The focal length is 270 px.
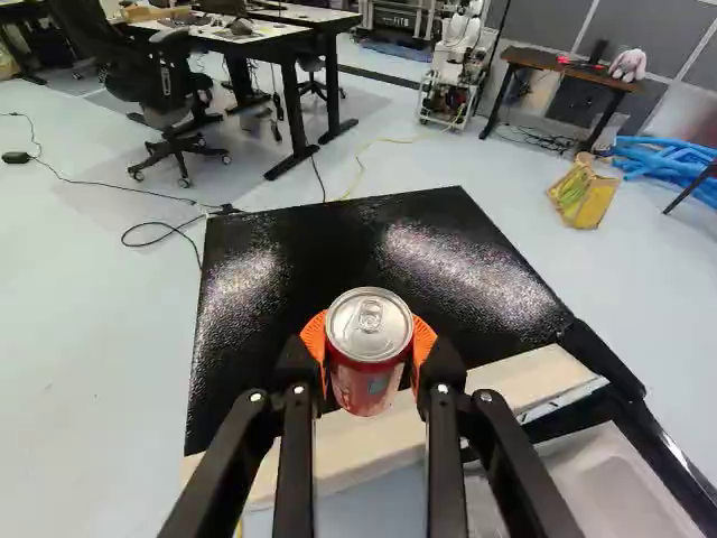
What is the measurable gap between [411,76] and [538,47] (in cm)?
148.3

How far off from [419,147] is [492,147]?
0.713 m

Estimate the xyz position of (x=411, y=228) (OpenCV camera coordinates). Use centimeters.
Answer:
(7.3, -8.7, 45.2)

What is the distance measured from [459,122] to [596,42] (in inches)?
49.77

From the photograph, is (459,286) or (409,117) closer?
(459,286)

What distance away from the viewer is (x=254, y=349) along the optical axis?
12.18 inches

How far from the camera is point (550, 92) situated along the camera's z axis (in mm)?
2546

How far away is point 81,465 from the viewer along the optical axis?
2.680ft

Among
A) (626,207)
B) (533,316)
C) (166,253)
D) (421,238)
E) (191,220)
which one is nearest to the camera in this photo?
(533,316)

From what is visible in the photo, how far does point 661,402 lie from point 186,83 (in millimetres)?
2941

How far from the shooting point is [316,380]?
0.133m

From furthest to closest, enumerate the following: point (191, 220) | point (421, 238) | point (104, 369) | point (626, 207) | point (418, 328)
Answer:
point (626, 207), point (191, 220), point (104, 369), point (421, 238), point (418, 328)

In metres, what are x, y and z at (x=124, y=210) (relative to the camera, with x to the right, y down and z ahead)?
(-1.481, -0.423, 1.605)

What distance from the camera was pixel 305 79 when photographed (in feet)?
10.481

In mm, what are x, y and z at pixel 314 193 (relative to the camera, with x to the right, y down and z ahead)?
(-375, -596, 1850)

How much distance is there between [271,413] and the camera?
4.73 inches

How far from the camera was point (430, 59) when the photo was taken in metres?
3.772

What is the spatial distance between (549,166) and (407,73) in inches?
91.48

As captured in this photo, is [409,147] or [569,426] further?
[409,147]

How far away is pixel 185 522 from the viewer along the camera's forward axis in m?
0.077

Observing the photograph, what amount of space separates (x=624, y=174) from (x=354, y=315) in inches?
128.17

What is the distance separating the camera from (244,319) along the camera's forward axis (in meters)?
0.331

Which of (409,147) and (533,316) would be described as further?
(409,147)
